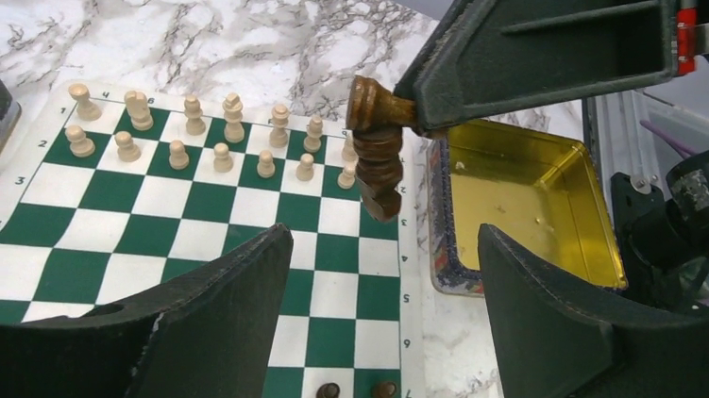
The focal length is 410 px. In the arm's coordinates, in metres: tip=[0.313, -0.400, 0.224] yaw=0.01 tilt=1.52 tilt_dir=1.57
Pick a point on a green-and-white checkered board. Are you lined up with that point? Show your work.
Green-and-white checkered board: at (111, 223)
Where the gripper would land, going straight down: (383, 233)
Error right in the picture ≈ -0.175 m
Error up in the picture ≈ 0.090 m
Picture right, in the arm's axes = (cos(yaw), sin(yaw)) = (cos(0.01), sin(0.01)) = (1.000, 0.010)
Picture up, in the arm's axes = (-sin(yaw), cos(yaw)) = (-0.010, 1.000)
Move = error right × picture right + error up × picture up = -0.175 × (1.000, 0.010) + 0.090 × (-0.010, 1.000) = (-0.176, 0.088) m
New position = tip + move = (0.313, -0.400) + (-0.176, 0.088) = (0.137, -0.312) m
Length of the move = √((-0.176)² + 0.088²) = 0.197 m
Lined up (within 0.02 m)? 0.197 ≥ 0.02, so no
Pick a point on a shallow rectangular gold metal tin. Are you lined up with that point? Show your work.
Shallow rectangular gold metal tin: at (517, 181)
Where the gripper would land, going straight down: (383, 233)
Error right in the picture ≈ 0.194 m
Error up in the picture ≈ 0.203 m
Picture right, in the arm's axes = (cos(yaw), sin(yaw)) = (cos(0.01), sin(0.01)) = (1.000, 0.010)
Picture up, in the arm's axes = (-sin(yaw), cos(yaw)) = (-0.010, 1.000)
Move = error right × picture right + error up × picture up = 0.194 × (1.000, 0.010) + 0.203 × (-0.010, 1.000) = (0.192, 0.205) m
New position = tip + move = (0.313, -0.400) + (0.192, 0.205) = (0.505, -0.195) m
Length of the move = √(0.192² + 0.205²) = 0.281 m
Lined up (within 0.02 m)? 0.281 ≥ 0.02, so no
